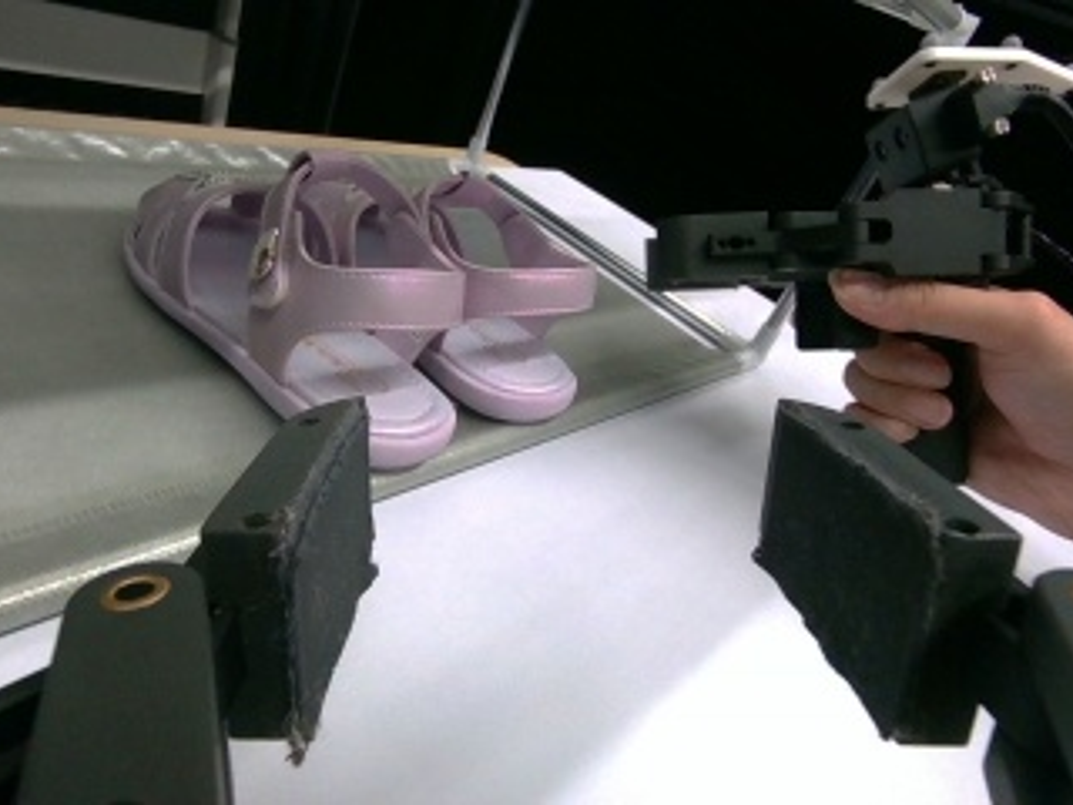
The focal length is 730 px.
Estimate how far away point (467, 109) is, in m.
1.611
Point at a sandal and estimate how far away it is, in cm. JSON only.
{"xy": [296, 330], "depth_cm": 21.5}
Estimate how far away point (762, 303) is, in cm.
52.8
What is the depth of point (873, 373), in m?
0.284
